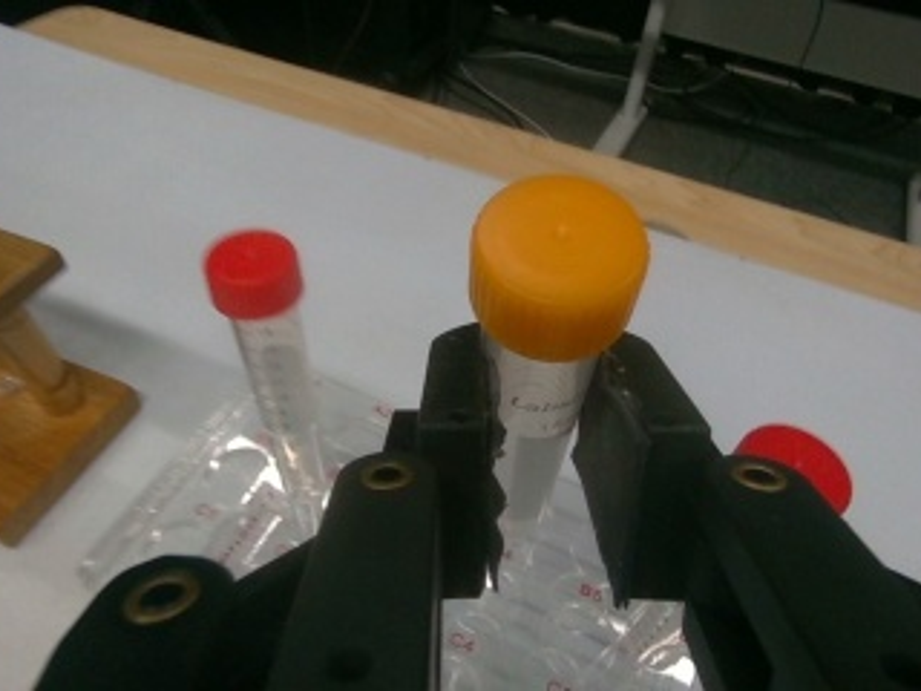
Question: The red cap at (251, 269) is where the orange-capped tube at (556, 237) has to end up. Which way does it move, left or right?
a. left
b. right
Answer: a. left

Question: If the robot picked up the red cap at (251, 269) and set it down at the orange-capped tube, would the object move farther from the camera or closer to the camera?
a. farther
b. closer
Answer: b. closer

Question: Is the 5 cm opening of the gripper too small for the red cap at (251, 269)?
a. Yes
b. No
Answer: b. No

